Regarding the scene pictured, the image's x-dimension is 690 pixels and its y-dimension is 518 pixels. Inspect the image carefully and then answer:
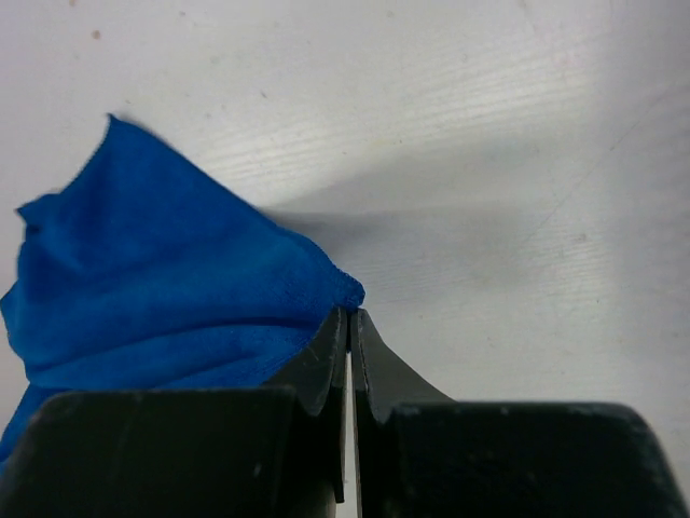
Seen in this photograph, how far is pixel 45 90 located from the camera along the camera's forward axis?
0.314 meters

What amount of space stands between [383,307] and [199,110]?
0.180m

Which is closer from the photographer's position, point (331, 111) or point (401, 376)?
point (401, 376)

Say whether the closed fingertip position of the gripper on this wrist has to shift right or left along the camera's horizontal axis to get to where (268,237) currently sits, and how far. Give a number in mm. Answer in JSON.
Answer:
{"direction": "left", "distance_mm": 57}

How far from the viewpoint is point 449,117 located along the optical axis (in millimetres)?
241

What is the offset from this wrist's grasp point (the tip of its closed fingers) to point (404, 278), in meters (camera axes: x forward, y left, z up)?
(0.126, -0.035, 0.009)

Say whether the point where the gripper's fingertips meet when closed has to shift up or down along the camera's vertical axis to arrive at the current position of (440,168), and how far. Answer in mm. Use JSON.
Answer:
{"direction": "up", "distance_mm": 75}

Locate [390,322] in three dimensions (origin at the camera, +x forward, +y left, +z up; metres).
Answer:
(0.287, -0.025, -0.038)

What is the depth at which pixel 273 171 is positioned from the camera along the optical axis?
28.0cm

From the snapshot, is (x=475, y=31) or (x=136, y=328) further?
(x=136, y=328)

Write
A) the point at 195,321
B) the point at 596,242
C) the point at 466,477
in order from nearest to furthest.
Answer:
the point at 466,477 → the point at 596,242 → the point at 195,321

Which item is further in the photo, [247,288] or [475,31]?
[247,288]

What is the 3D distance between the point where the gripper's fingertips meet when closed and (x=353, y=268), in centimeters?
13.5

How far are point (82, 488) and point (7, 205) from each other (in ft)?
1.432

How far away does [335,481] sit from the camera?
61mm

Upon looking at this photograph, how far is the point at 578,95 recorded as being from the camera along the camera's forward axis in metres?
0.220

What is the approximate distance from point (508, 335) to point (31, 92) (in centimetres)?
38.8

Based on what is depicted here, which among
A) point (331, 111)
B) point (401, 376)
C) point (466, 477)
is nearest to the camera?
point (466, 477)

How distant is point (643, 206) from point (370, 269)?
0.158 metres

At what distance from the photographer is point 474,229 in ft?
0.834

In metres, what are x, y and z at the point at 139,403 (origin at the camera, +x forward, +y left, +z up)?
(0.033, 0.017, -0.011)

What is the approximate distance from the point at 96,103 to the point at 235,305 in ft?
0.590

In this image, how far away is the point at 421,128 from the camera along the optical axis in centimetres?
24.7

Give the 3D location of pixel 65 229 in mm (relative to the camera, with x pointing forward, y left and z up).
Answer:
(337, 231, 29)

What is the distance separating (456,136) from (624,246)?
0.367ft

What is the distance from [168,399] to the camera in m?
0.034

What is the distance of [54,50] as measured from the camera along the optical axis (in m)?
0.303
